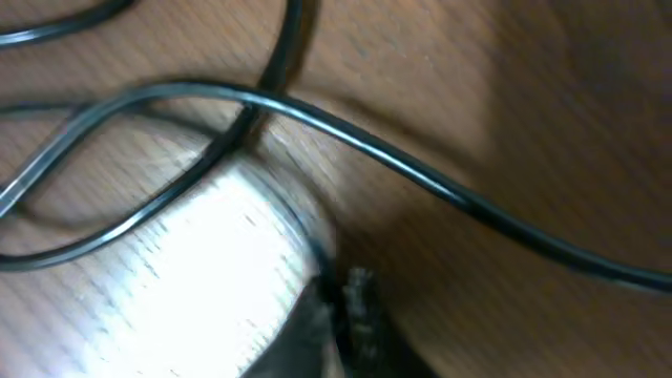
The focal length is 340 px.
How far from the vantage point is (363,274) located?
0.323ft

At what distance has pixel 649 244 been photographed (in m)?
0.093

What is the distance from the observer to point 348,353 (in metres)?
0.098

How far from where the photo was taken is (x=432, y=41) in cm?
9.0

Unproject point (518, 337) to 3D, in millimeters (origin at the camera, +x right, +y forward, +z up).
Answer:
(54, 99, -44)

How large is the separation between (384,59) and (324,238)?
0.052 metres

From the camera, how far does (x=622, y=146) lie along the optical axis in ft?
0.295

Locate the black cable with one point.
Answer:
(420,173)

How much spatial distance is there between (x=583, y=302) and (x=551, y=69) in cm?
6.6

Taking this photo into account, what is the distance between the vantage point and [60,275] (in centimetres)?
10.6

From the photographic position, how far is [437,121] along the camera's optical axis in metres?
0.092

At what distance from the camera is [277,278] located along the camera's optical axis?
0.332ft

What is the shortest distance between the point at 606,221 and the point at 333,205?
0.247 ft

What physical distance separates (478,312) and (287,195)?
0.213 ft

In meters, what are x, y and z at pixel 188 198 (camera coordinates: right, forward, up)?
(-0.042, 0.100, -0.003)
